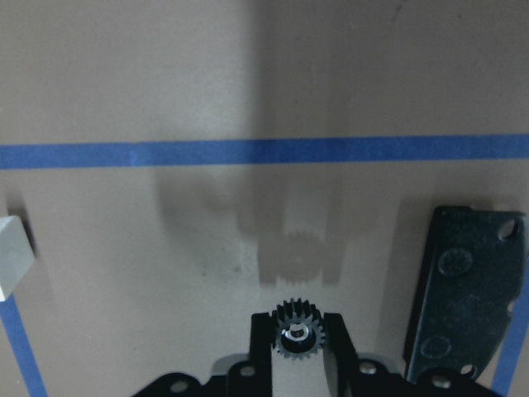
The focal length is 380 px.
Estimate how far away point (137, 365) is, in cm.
19.2
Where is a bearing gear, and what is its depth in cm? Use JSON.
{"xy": [300, 335], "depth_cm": 14.3}
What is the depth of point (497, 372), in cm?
19.5
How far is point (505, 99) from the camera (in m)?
0.143
